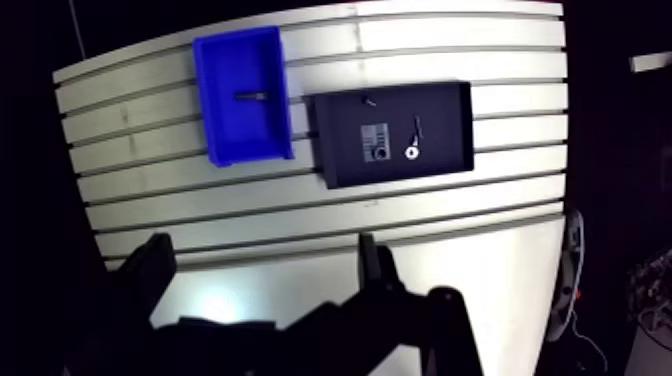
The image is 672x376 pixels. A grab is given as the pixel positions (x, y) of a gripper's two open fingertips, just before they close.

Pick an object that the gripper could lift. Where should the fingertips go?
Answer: [[194, 101], [228, 98]]

